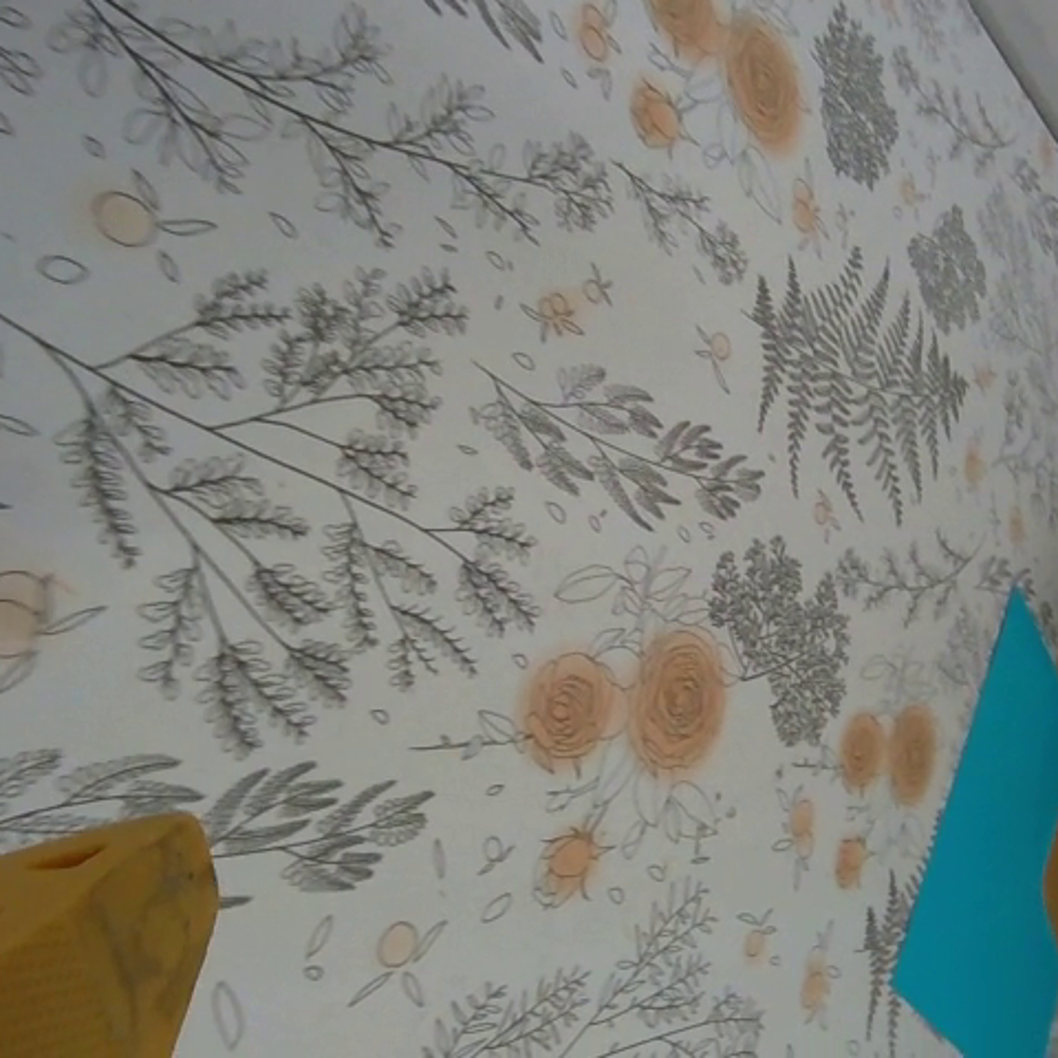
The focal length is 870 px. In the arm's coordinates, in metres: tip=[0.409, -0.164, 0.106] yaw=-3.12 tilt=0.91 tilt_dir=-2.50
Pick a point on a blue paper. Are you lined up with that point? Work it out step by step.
Blue paper: at (979, 968)
Going straight down, the gripper lands at: (258, 734)
Gap right in the image: about 0.330 m
Gap up in the image: about -0.158 m
Image right, in the arm's axes = (cos(yaw), sin(yaw)) = (cos(-3.12), sin(-3.12)) = (-1.000, -0.022)
Image up, in the arm's axes = (-sin(yaw), cos(yaw)) = (0.022, -1.000)
Move = gap right * image right + gap up * image up = 0.330 * (-1.000, -0.022) + (-0.158) * (0.022, -1.000) = (-0.333, 0.151) m
Target = tip + move = (0.409, -0.164) + (-0.333, 0.151) = (0.076, -0.013) m
Distance to move = sqrt((-0.333)^2 + 0.151^2) = 0.366 m
Lined up (within 0.02 m)? 0.366 >= 0.02, so no
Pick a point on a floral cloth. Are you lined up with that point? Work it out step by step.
Floral cloth: at (510, 439)
Going straight down, the gripper lands at: (258, 734)
Gap right in the image: about 0.059 m
Gap up in the image: about 0.060 m
Image right, in the arm's axes = (cos(yaw), sin(yaw)) = (cos(-3.12), sin(-3.12)) = (-1.000, -0.022)
Image up, in the arm's axes = (-sin(yaw), cos(yaw)) = (0.022, -1.000)
Move = gap right * image right + gap up * image up = 0.059 * (-1.000, -0.022) + 0.060 * (0.022, -1.000) = (-0.058, -0.061) m
Target = tip + move = (0.409, -0.164) + (-0.058, -0.061) = (0.351, -0.225) m
Distance to move = sqrt((-0.058)^2 + (-0.061)^2) = 0.084 m
Lined up (within 0.02 m)? 0.084 >= 0.02, so no
